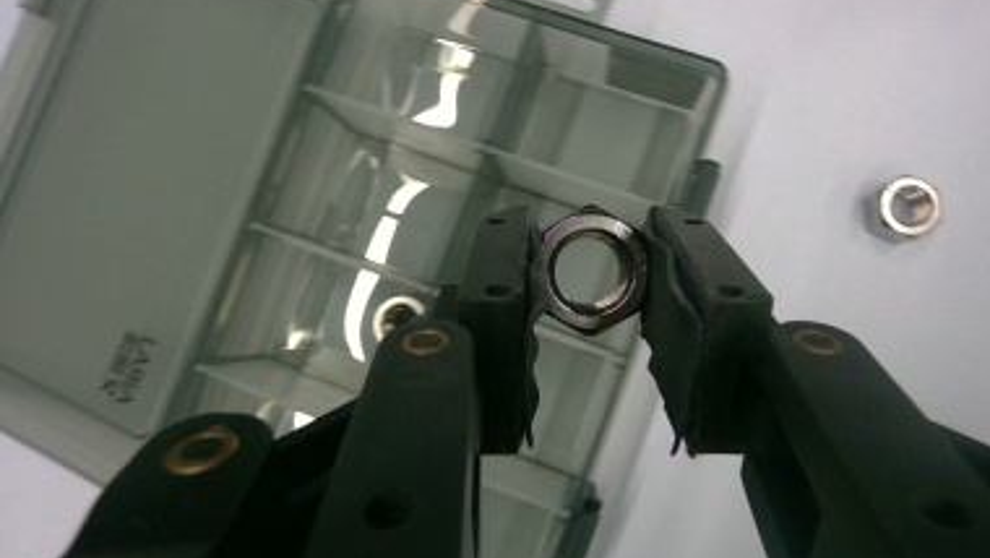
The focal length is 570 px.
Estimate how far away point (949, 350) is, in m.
0.201
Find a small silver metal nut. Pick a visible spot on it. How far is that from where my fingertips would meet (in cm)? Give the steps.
Where the fingertips would meet: at (603, 311), depth ≈ 11.2 cm
Small silver metal nut: at (902, 207), depth ≈ 20.6 cm
Ahead = object depth − fingertip depth = 20.6 − 11.2 = 9.4 cm
Right of the fingertips ≈ 11.9 cm
Down from the fingertips ≈ -3.3 cm
Total distance = √(ahead² + right² + down²) = √(9.4² + 11.9² + (-3.3)²) = 15.5 cm
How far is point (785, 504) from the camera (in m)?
0.069
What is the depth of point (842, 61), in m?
0.213
